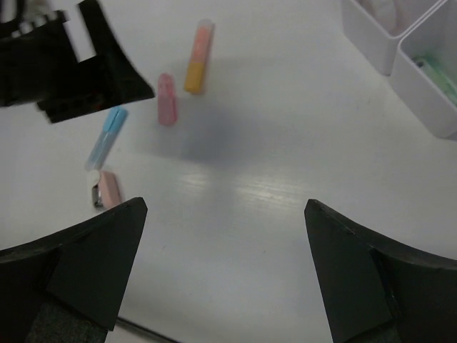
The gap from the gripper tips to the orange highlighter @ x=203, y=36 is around 351 millimetres.
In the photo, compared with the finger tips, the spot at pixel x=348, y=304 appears lower.
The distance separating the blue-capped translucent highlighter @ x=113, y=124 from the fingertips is 366 millimetres.
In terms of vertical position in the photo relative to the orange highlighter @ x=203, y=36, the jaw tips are further down.
